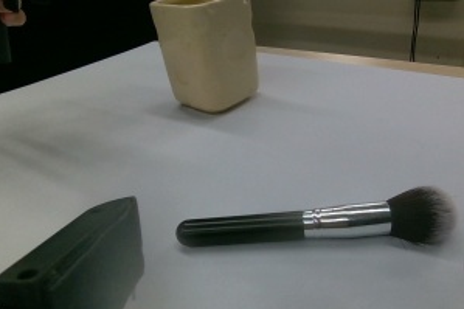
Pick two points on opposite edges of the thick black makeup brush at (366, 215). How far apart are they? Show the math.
True size ≈ 14.2 cm
Edges: (208, 218), (453, 214)
Apparent size = √((453 − 208)² + (218 − 214)²) = 245 px
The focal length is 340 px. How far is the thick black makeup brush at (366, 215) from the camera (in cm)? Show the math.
Distance from the camera = focal length × true size ÷ apparent size = 340 × 14.2 ÷ 245 = 19.7 cm
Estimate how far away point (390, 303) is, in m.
0.167
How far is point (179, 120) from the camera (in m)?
0.364
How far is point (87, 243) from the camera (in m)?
0.068
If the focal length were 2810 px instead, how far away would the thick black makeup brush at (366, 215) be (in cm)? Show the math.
Distance from the camera = focal length × true size ÷ apparent size = 2810 × 14.2 ÷ 245 = 162.9 cm
